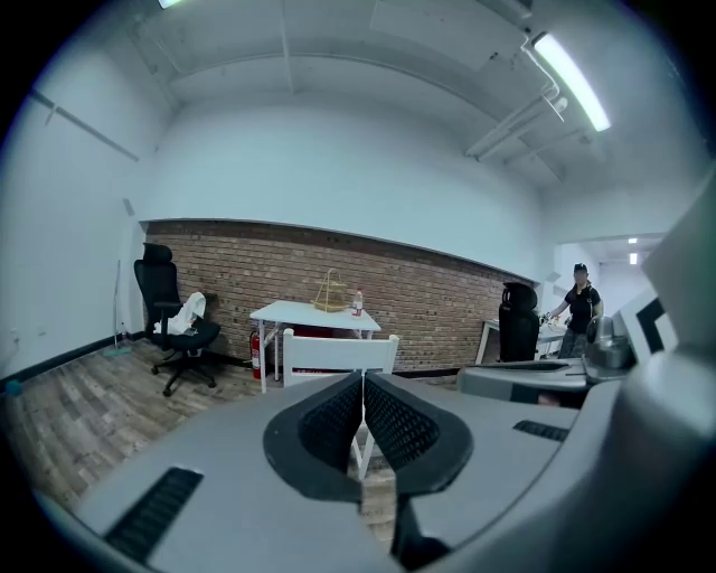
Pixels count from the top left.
Input: What is the true 3D distance from pixel (258, 366) to pixel (305, 252)? Answer in m. Round it. Format: JSON
Output: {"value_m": 1.1}
Input: How far back from the lens is pixel (282, 357)? Answer in m. Round it. Format: JSON
Output: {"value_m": 1.5}
Input: What is the distance between pixel (282, 357) and pixel (424, 354), measured point to point? Answer in m. Round it. Format: JSON
Output: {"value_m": 1.5}
Input: Tell me how far into the scene pixel (424, 354) sits, measured from the camera. Answer in m. Round it. Format: JSON
Output: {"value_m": 1.8}
